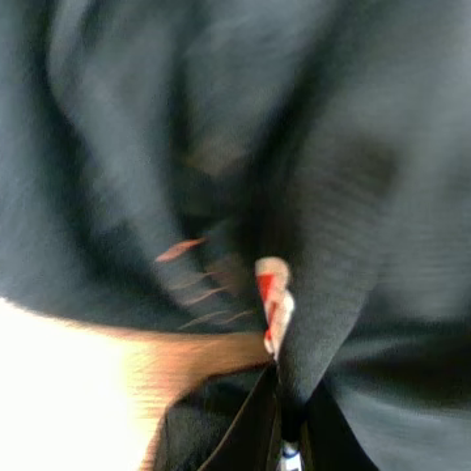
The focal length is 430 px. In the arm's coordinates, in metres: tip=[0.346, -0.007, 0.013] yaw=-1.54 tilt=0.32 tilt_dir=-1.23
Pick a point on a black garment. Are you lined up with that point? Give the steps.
Black garment: at (415, 144)
Where the gripper would land: (263, 324)
Gap right in the image ≈ 0.045 m
Gap up in the image ≈ 0.048 m
Image right, in the arm's axes = (cos(yaw), sin(yaw)) = (cos(-1.54), sin(-1.54)) = (0.031, -1.000)
Image up, in the arm's axes = (-sin(yaw), cos(yaw)) = (1.000, 0.031)
Move = gap right × image right + gap up × image up = 0.045 × (0.031, -1.000) + 0.048 × (1.000, 0.031) = (0.049, -0.044) m
New position = tip + move = (0.346, -0.007) + (0.049, -0.044) = (0.395, -0.051) m
Distance to move = √(0.049² + (-0.044)²) = 0.066 m
Lined up (within 0.02 m)? 0.066 ≥ 0.02, so no
